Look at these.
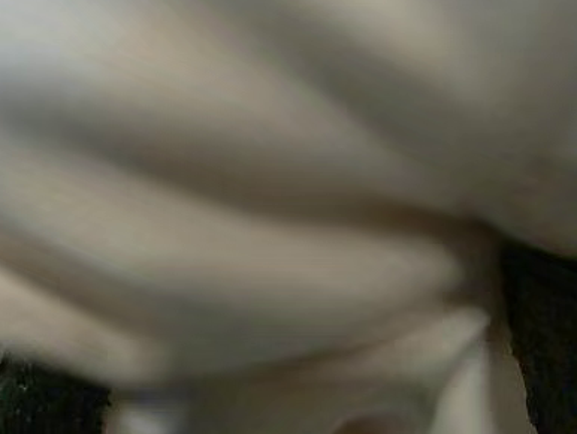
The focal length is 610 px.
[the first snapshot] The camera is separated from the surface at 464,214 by 3.0 inches.
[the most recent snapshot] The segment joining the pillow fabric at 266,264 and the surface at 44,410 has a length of 1.2 inches.
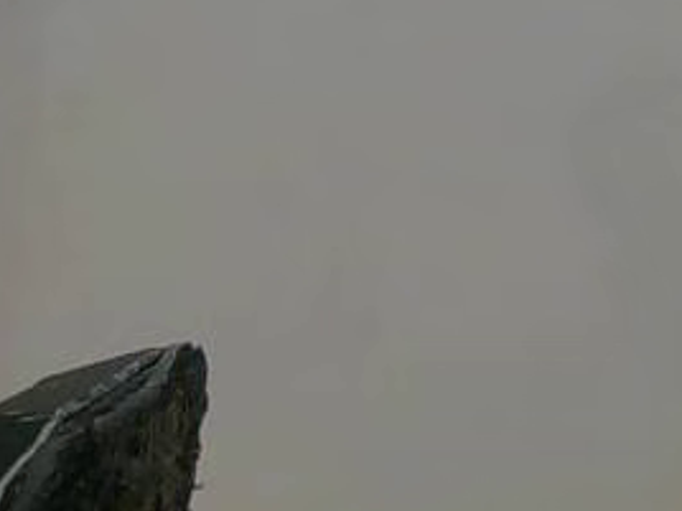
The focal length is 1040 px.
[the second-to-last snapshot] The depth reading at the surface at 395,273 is 3.1 inches.
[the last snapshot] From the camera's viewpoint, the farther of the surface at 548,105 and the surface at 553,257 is the surface at 548,105.
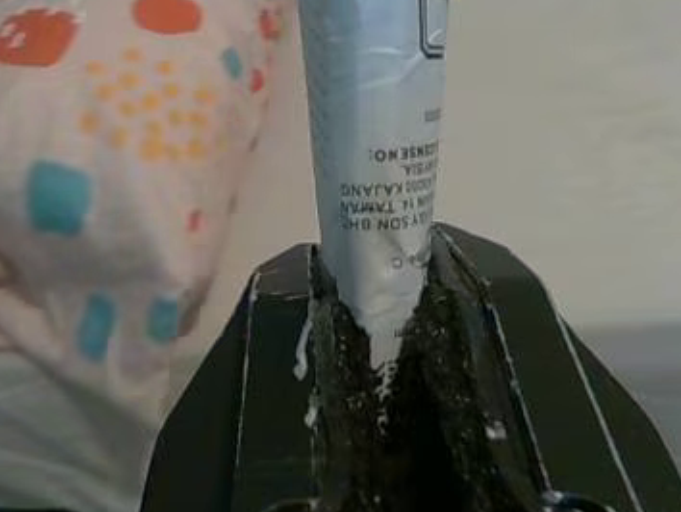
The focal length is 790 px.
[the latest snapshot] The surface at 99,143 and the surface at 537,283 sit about 19.2 inches from each other.
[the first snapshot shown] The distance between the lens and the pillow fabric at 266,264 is 2.7 inches.
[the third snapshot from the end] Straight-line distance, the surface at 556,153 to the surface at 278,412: 2.0 inches.
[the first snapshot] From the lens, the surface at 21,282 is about 2.7 inches away.
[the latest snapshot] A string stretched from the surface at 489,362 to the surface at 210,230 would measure 19.3 inches.
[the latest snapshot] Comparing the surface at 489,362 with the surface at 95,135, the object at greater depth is the surface at 95,135.
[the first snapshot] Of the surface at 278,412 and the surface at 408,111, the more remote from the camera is the surface at 278,412.
